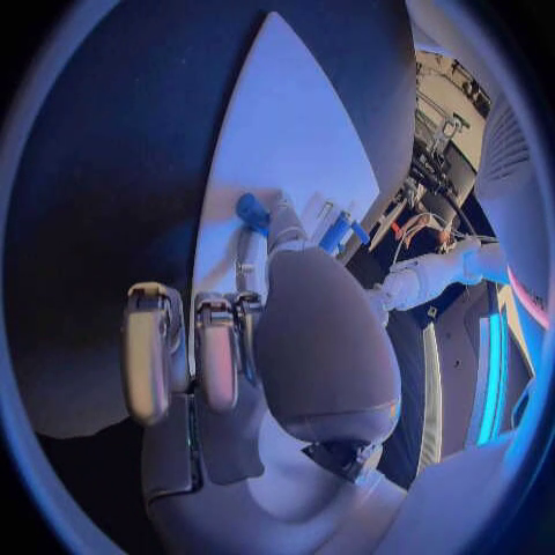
Along the camera's viewing axis, the spot at (215, 220) is 9.4 centimetres out.
From the camera's viewpoint, the closer of the spot at (348, 171) and the spot at (208, 249) is the spot at (208, 249).
The image puts the spot at (194, 220) at a depth of 8.6 centimetres.
The depth of the spot at (406, 324) is 173.5 centimetres.
The depth of the spot at (237, 183) is 8.7 centimetres.
The estimated depth of the spot at (237, 141) from the camera is 6.9 centimetres.
The spot at (194, 220) and the spot at (208, 249) sit about 2.3 centimetres from each other.
